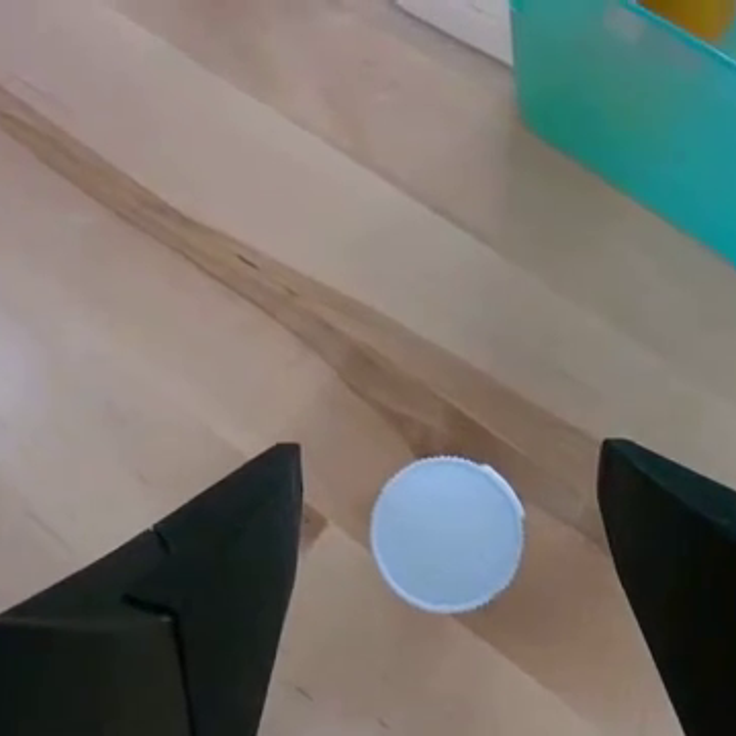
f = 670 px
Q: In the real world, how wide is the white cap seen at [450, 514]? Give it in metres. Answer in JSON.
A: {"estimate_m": 0.026}
